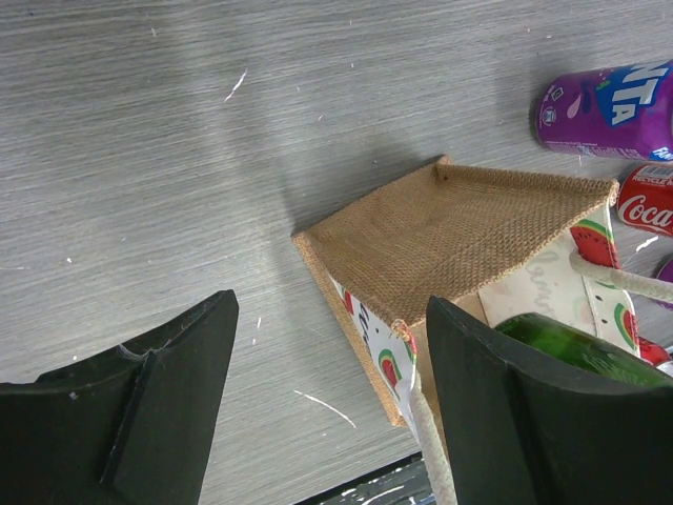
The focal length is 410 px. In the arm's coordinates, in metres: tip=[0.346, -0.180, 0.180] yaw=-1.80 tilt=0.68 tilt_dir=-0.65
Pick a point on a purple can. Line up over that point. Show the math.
Purple can: pixel (611, 113)
Spot straight below the gripper: (261, 217)
Offset right in the image ~ 0.229 m
Offset up in the image ~ 0.076 m
Image right, in the arm's axes = (cos(yaw), sin(yaw)) = (cos(-1.80), sin(-1.80)) = (-0.227, -0.974)
Image up, in the arm's axes = (-sin(yaw), cos(yaw)) = (0.974, -0.227)
Move = offset right * image right + offset up * image up = 0.229 * (-0.227, -0.974) + 0.076 * (0.974, -0.227) = (0.022, -0.240) m
Target = tip + move = (0.346, -0.180) + (0.022, -0.240) = (0.368, -0.420) m
Distance to move = sqrt(0.022**2 + (-0.240)**2) = 0.241 m
Lined up already (within 0.02 m)? 0.241 >= 0.02, so no
